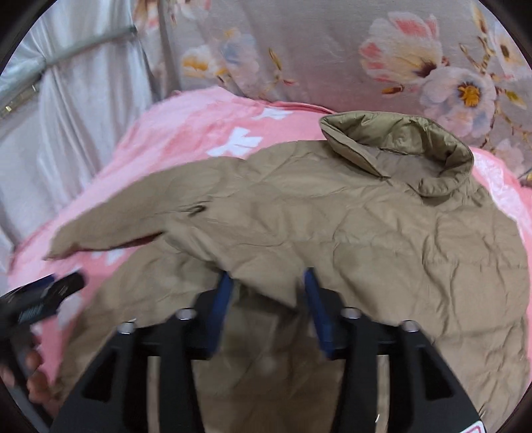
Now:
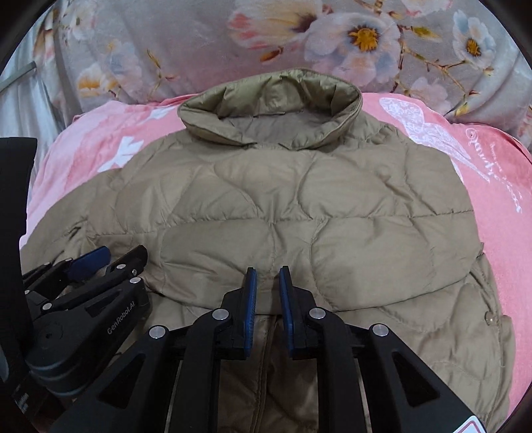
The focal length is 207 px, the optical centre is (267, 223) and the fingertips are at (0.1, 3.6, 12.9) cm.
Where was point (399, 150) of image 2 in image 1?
[489, 213]
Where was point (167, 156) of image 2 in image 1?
[305, 164]
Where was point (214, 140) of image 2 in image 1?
[356, 164]
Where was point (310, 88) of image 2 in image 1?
[433, 139]
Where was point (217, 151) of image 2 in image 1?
[359, 175]
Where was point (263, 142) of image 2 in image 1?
[392, 177]
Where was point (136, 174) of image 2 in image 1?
[274, 172]
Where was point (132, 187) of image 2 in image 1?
[276, 185]
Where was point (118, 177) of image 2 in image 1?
[247, 168]
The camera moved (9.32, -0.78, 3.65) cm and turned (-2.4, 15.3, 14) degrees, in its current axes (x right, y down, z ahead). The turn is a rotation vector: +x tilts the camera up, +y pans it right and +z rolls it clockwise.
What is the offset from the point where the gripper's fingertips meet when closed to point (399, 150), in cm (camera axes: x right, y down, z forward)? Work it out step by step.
Match in image 1: (489, 213)
Lens distortion: too large to triangulate
Estimated depth: about 18.3 cm
Right of the camera: about 14.6 cm
Down from the camera: about -8.1 cm
From the fingertips = (right, down, depth) - fingertips = (14.6, -8.1, 18.3) - (0.1, 3.6, 12.9) = (14.5, -11.7, 5.4) cm
Is that point where the fingertips would close? no
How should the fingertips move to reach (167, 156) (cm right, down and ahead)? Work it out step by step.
Match in image 1: (305, 164)
Lens distortion: too large to triangulate
Estimated depth: about 24.7 cm
Right of the camera: about -13.7 cm
Down from the camera: about -9.2 cm
From the fingertips = (right, down, depth) - fingertips = (-13.7, -9.2, 24.7) - (0.1, 3.6, 12.9) = (-13.8, -12.8, 11.8) cm
Is that point where the fingertips would close? no
